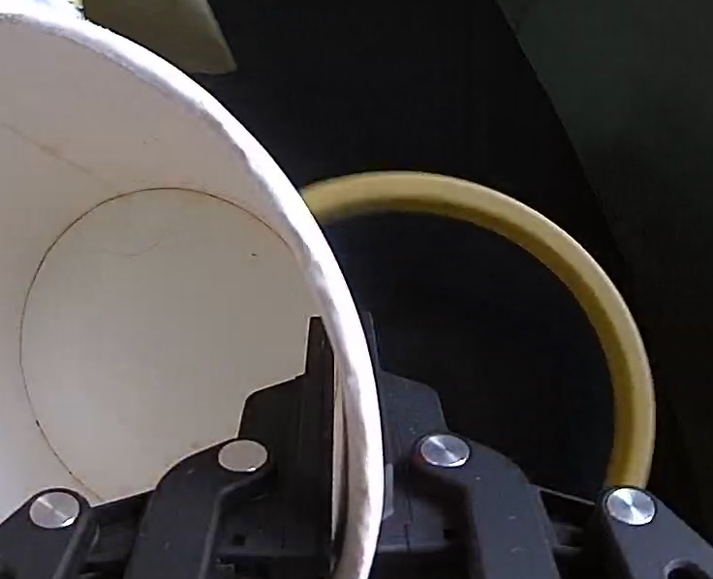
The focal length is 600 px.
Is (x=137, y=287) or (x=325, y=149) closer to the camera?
(x=137, y=287)

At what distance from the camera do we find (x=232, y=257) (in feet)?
0.49

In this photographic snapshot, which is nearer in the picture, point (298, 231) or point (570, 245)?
point (298, 231)

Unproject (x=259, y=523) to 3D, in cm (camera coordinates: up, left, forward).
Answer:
(-3.2, 1.3, 7.6)

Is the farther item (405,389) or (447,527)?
(405,389)

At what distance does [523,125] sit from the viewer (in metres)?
0.89

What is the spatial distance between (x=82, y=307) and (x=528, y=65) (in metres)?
0.90

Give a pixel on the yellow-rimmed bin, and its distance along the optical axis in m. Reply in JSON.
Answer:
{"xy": [586, 291], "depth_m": 0.253}

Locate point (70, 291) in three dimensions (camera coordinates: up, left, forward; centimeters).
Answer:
(-0.3, 8.2, 15.8)

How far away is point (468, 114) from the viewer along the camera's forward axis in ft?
2.95

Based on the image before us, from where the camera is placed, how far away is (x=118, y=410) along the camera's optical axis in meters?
0.16

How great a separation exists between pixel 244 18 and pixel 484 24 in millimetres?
423

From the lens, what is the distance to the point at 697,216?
0.55 m

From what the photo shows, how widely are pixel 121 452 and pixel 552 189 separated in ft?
2.72

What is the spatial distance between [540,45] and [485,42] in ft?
0.44

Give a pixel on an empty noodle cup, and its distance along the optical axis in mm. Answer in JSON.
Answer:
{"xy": [24, 291], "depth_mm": 157}

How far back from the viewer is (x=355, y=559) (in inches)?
2.92

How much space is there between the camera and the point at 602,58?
0.62m

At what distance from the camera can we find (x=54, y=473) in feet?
0.52
